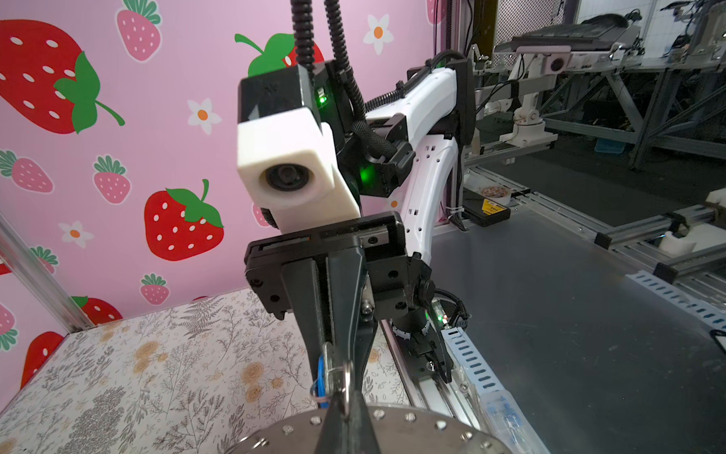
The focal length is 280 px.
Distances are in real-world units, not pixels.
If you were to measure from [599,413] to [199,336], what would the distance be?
67.7 centimetres

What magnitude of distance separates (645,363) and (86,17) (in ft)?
3.27

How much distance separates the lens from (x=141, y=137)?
544mm

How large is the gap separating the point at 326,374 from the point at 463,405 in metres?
0.35

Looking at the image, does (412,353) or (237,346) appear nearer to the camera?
(412,353)

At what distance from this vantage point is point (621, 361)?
0.41 m

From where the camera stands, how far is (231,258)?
694 mm

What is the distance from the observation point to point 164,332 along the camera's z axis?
0.58 meters

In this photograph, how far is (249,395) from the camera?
1.405 ft

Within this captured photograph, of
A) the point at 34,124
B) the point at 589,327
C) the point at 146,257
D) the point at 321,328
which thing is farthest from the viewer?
the point at 146,257

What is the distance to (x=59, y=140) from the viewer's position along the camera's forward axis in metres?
0.51

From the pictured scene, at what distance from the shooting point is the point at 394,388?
16.22 inches

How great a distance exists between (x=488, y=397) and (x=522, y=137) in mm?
1076

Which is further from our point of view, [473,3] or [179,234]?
[179,234]

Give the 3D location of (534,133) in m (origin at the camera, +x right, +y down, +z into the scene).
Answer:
(0.678, -0.341, 1.166)

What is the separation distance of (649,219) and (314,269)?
81.3 centimetres

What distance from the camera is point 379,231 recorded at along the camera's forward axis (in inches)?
6.83

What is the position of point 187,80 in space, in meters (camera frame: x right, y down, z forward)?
(-0.333, -0.258, 0.525)

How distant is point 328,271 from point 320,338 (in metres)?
0.03

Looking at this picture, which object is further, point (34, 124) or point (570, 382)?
point (34, 124)

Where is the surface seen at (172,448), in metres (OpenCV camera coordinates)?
(-0.278, 0.302, 0.370)

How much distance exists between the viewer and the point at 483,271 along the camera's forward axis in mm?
609

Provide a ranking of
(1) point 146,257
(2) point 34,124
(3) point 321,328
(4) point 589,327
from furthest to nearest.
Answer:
(1) point 146,257, (2) point 34,124, (4) point 589,327, (3) point 321,328
